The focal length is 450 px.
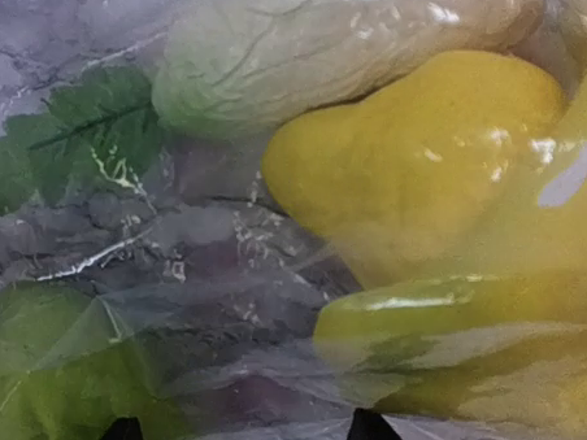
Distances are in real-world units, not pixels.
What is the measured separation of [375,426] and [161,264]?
8.8cm

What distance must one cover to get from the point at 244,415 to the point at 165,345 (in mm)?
35

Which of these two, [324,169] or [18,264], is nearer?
[324,169]

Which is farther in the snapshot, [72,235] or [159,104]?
[72,235]

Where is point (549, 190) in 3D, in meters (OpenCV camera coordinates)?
(0.045, -0.005, 0.069)

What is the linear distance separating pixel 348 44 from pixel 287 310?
81mm

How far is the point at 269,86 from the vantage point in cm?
10.3

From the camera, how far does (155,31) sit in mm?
154

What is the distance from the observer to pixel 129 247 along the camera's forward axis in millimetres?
143

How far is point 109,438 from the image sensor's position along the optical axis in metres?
0.077

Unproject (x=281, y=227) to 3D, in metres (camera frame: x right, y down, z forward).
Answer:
(-0.004, 0.002, 0.142)

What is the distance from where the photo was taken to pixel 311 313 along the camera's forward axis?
138 millimetres

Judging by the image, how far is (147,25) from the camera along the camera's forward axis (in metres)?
0.155

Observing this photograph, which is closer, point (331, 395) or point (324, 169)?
point (324, 169)

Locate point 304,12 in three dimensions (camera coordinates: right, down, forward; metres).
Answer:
(0.004, -0.049, 0.098)

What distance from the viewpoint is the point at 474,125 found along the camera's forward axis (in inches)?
3.39

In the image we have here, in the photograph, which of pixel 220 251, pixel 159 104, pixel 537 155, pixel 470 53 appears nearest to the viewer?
pixel 537 155

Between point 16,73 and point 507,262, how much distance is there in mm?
187

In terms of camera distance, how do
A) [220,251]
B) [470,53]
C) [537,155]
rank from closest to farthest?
[537,155] < [470,53] < [220,251]

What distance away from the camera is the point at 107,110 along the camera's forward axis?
0.144m

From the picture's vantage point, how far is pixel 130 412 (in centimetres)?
9.6

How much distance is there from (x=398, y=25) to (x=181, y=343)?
11.3cm

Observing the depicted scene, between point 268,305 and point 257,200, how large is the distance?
34 mm
